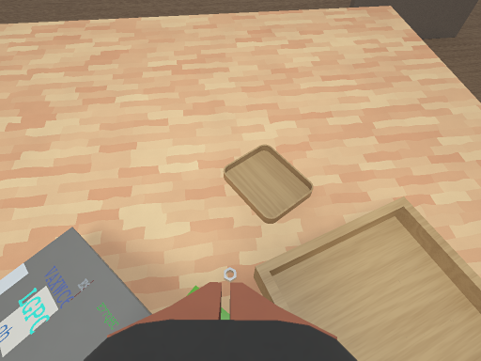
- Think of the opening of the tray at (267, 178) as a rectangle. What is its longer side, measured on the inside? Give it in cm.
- 7.0 centimeters
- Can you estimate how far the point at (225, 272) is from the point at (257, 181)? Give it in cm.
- 9.5 centimeters
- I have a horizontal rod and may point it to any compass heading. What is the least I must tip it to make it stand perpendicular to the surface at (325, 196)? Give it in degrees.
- 90°
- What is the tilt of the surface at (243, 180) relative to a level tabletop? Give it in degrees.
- 0°
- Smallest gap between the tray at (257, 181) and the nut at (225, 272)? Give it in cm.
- 5.2 centimeters
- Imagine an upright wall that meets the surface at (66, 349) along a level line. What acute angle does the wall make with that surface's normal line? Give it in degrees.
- 25°
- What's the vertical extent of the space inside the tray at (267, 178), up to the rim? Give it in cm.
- 0.8 centimeters
